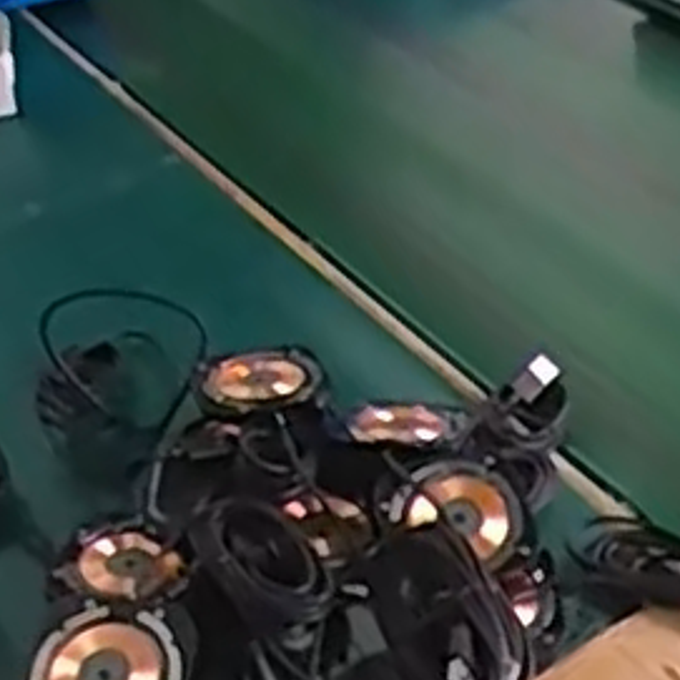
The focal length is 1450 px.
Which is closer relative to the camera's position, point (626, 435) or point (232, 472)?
point (232, 472)

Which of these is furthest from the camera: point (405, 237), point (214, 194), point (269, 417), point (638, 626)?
point (405, 237)

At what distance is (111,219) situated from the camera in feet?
2.855

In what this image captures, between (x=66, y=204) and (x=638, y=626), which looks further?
(x=66, y=204)

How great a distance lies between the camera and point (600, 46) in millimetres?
1228

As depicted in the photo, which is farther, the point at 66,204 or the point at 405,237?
the point at 405,237

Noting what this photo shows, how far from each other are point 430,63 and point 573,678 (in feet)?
2.818

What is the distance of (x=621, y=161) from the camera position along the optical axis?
1.216 metres

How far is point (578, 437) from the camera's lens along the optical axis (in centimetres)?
68.1

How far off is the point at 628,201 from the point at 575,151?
6.4cm

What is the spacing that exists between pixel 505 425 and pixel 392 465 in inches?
3.45

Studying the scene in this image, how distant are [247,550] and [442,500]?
0.268 ft

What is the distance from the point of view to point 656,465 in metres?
0.675

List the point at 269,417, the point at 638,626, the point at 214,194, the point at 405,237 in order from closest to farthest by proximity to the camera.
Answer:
the point at 638,626 < the point at 269,417 < the point at 214,194 < the point at 405,237

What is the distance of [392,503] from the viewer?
60.1 cm

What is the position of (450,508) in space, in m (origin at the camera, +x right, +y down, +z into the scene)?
(0.045, 0.068, 0.591)

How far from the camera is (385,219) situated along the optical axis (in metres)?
1.349

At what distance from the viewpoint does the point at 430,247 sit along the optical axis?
134.5cm

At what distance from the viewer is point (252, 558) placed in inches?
22.60

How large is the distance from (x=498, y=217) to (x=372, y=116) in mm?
155

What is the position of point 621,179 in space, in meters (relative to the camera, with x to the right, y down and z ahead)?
(0.241, -0.138, 1.226)

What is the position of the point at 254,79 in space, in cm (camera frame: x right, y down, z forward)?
(-8.3, -25.3, 140.1)

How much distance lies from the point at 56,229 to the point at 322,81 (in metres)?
0.554
